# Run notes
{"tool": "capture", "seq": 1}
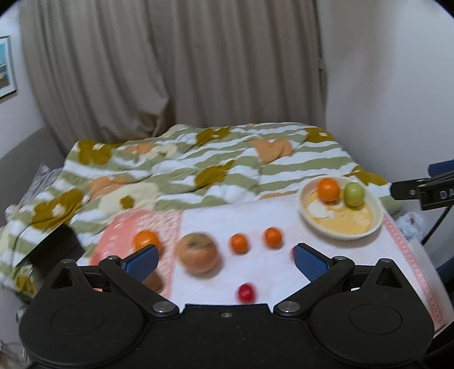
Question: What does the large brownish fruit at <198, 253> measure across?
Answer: 6.7 centimeters

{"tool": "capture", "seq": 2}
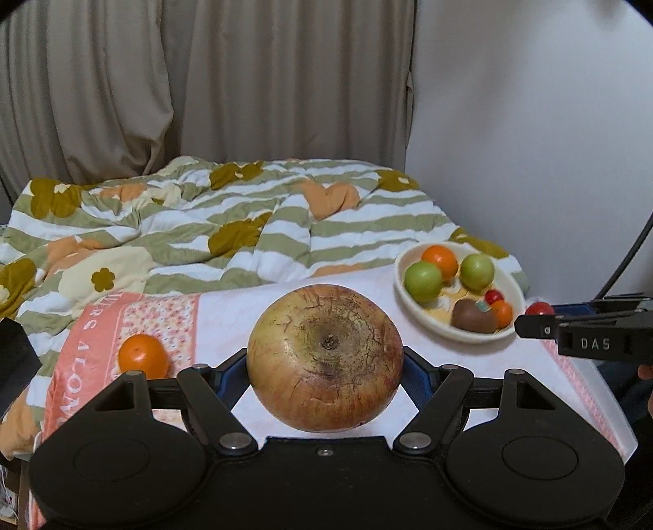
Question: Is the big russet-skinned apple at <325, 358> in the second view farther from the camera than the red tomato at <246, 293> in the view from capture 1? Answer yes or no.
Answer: no

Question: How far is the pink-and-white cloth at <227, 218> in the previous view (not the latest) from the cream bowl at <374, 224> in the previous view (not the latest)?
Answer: 31.8 centimeters

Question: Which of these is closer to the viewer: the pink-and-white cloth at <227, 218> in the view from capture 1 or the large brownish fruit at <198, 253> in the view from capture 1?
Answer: the large brownish fruit

